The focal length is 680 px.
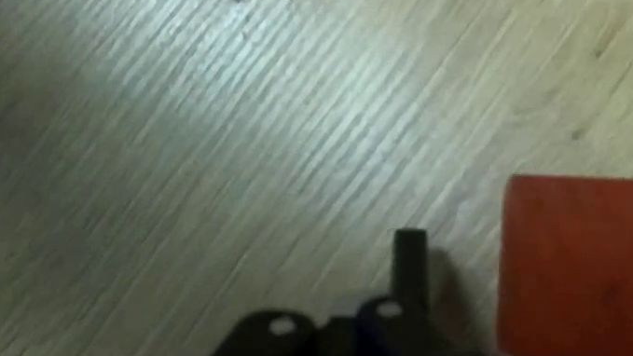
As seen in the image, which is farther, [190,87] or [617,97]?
[190,87]

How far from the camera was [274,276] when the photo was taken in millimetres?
203

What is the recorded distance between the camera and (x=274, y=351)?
11.0 centimetres

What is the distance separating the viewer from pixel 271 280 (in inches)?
7.99

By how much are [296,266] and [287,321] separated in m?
0.084

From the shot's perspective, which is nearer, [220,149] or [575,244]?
[575,244]

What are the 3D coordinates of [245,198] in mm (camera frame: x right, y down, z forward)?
(-21, 6, 208)

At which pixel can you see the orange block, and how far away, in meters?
(598,273), 0.139 meters

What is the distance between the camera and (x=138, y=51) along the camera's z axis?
0.223 metres

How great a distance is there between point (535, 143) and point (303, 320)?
0.332 ft

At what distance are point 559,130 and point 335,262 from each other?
0.075 m

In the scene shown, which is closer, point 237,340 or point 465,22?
point 237,340

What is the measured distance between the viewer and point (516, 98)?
0.633 ft

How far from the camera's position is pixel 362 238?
0.198 meters

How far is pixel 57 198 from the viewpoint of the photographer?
8.76 inches

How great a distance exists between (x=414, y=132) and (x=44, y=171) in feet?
0.379

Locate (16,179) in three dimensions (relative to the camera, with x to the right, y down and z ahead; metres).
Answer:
(-0.092, 0.001, 0.227)

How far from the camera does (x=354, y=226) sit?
0.653 ft
